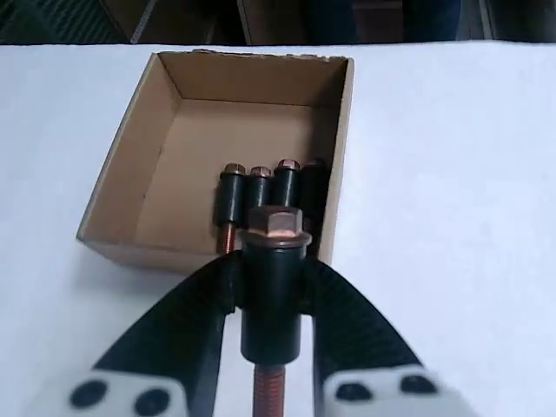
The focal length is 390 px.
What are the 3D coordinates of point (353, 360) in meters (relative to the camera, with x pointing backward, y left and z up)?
(-0.086, -0.015, -0.033)

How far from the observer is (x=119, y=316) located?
10.33 inches

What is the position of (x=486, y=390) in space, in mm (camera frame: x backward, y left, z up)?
(-216, -110, -100)

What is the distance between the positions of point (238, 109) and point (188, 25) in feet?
3.73

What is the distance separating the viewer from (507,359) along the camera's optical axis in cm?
22.2

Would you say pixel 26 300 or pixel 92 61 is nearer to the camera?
pixel 26 300

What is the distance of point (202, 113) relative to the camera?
33.5 centimetres

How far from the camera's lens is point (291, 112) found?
324 millimetres

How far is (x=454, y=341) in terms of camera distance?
23.0 centimetres

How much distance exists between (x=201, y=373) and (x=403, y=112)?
0.916ft

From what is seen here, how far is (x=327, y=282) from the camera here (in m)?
0.12

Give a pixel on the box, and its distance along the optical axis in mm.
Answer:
[130,173], 281 mm

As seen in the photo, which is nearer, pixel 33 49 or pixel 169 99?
pixel 169 99

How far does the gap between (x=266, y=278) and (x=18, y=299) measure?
241 mm

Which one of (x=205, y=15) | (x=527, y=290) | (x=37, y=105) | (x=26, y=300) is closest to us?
(x=527, y=290)

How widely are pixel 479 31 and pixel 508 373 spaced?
1385 millimetres

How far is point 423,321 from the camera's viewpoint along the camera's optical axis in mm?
237

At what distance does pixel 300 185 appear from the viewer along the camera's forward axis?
27.4cm
